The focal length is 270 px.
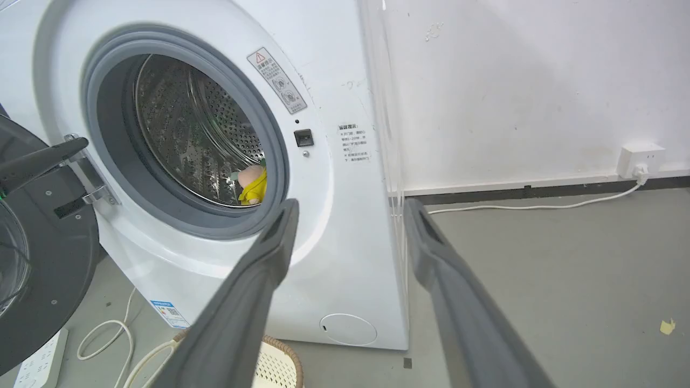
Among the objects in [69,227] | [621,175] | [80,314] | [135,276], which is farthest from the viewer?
[80,314]

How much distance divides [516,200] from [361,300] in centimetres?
69.0

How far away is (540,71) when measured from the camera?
67.5cm

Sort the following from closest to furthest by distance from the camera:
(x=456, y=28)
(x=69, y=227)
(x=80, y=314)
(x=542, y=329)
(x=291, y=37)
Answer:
(x=291, y=37), (x=69, y=227), (x=542, y=329), (x=456, y=28), (x=80, y=314)

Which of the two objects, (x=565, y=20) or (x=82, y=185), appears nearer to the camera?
(x=82, y=185)

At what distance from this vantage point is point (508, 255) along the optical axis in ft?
2.31

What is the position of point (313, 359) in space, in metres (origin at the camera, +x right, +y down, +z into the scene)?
(-0.064, 0.372, 0.575)

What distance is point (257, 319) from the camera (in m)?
0.07

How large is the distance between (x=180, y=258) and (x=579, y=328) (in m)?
0.82

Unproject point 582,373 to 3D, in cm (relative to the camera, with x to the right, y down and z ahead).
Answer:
(43.2, 32.9, 44.4)

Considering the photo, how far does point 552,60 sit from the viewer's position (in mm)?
657

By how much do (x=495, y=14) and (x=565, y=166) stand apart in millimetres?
494

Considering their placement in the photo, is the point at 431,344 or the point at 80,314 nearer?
the point at 431,344

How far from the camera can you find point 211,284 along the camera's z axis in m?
0.53

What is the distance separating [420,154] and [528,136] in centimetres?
31.1

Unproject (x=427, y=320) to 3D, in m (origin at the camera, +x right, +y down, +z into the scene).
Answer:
(0.195, 0.298, 0.602)

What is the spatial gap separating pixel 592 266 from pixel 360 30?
76.9cm

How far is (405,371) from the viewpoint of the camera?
0.52 metres

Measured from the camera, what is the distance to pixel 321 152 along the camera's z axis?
34.6 centimetres

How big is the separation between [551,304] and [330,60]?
2.229ft

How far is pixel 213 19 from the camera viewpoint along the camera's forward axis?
11.40 inches

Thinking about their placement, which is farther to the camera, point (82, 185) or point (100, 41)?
point (82, 185)

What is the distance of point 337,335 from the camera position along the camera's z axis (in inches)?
21.42
